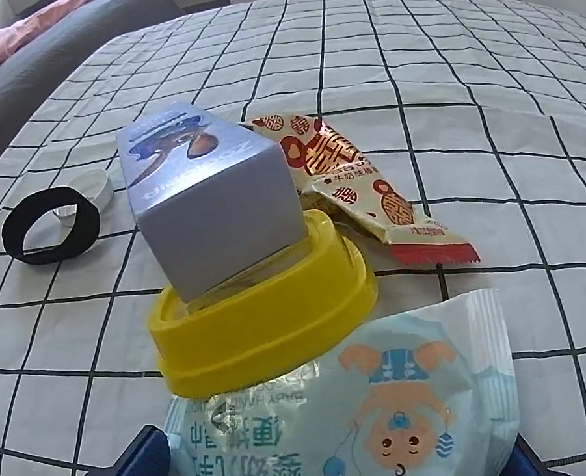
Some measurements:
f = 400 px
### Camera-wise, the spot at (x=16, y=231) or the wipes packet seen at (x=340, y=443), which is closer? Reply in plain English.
That would be the wipes packet seen at (x=340, y=443).

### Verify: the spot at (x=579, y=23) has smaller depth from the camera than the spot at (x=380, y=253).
no

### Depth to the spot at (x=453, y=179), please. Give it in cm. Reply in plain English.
The depth is 18.0 cm.

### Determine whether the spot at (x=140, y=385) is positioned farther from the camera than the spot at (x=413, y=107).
no

